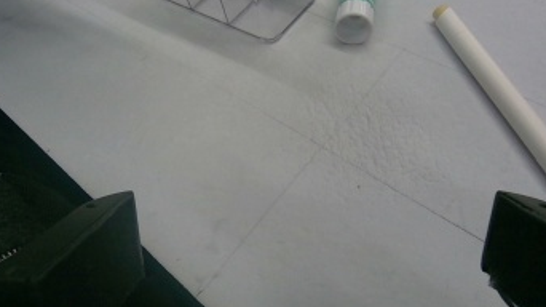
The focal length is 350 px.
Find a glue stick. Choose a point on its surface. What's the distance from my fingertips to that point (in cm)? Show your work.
Where the fingertips would meet: pixel (306, 202), depth ≈ 11.2 cm
Glue stick: pixel (355, 10), depth ≈ 21.9 cm
Forward = object depth - fingertip depth = 21.9 - 11.2 = 10.7 cm
Right of the fingertips ≈ 4.0 cm
Down from the fingertips ≈ -11.5 cm
Total distance = √(forward² + right² + down²) = √(10.7² + 4.0² + (-11.5)²) = 16.2 cm
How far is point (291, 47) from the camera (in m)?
0.247
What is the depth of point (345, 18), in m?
0.222
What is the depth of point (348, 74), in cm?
22.9
